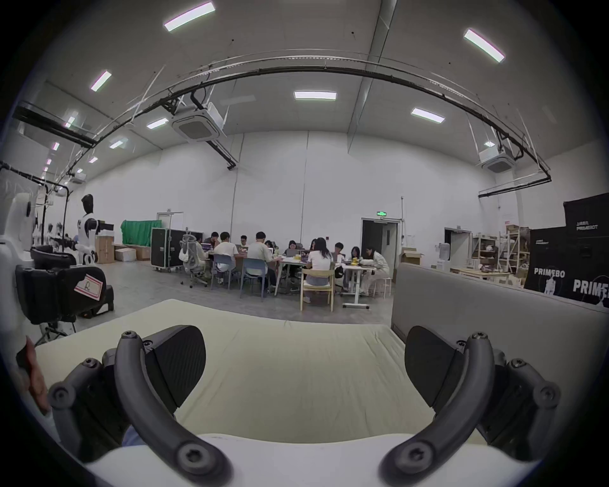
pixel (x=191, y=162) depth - 627.7 cm
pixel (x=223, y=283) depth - 407.2 cm
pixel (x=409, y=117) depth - 430.5 cm
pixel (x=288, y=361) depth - 80.2 cm
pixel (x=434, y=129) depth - 448.6 cm
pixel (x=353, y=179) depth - 600.9 cm
